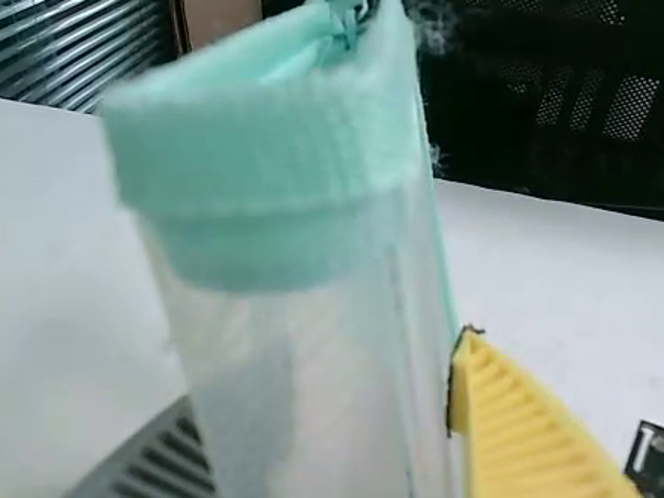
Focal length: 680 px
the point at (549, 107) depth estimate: 607 millimeters
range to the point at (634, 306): 374 millimeters
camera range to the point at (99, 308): 352 millimeters
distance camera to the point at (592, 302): 375 millimeters
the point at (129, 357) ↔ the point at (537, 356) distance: 199 millimeters
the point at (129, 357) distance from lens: 326 millimeters
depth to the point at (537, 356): 339 millimeters
